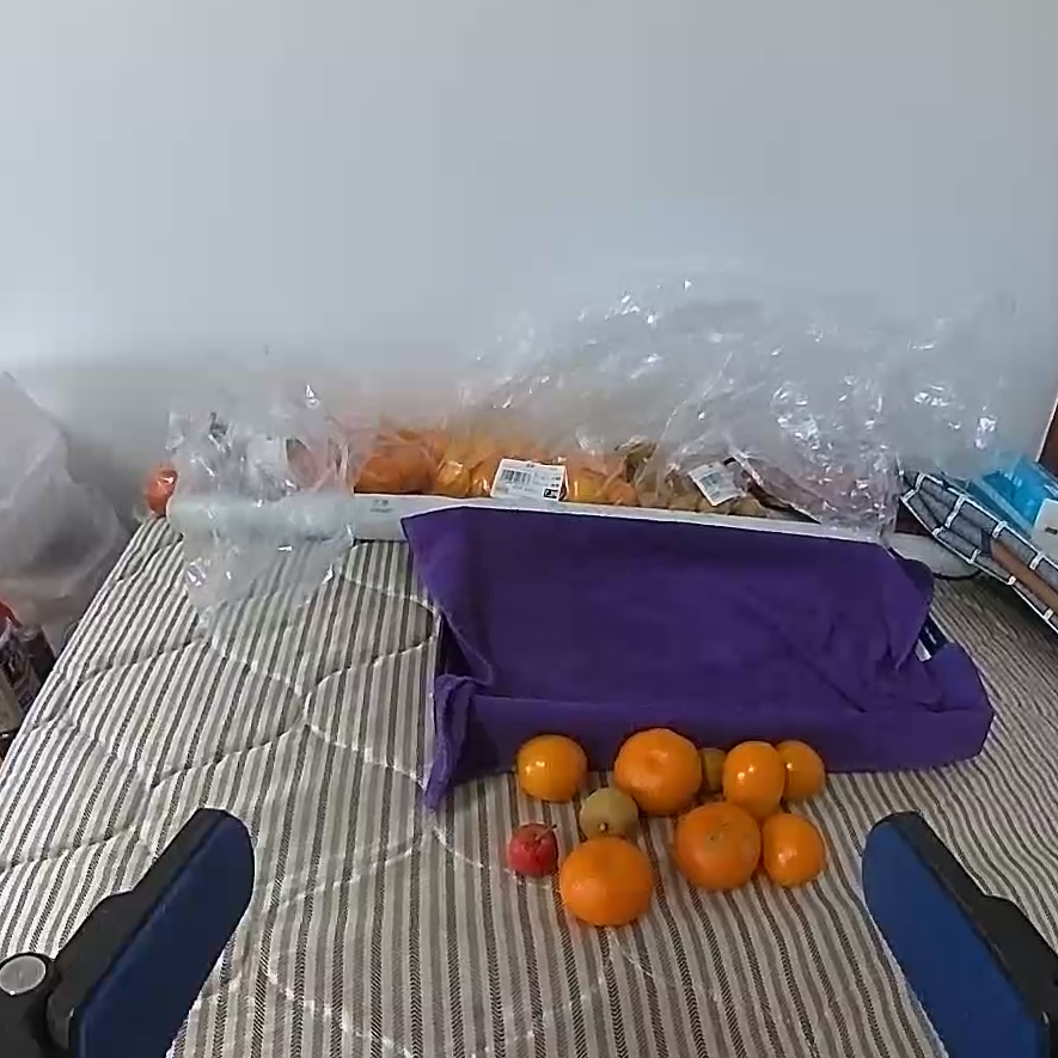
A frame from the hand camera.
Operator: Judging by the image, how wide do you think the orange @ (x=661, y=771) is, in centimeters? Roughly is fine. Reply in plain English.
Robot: The orange @ (x=661, y=771): about 4 centimetres.
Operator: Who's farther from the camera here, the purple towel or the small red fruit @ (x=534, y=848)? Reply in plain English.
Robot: Probably the purple towel.
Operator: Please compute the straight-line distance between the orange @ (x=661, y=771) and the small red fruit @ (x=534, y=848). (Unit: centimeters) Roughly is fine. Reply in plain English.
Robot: Roughly 7 centimetres in a straight line.
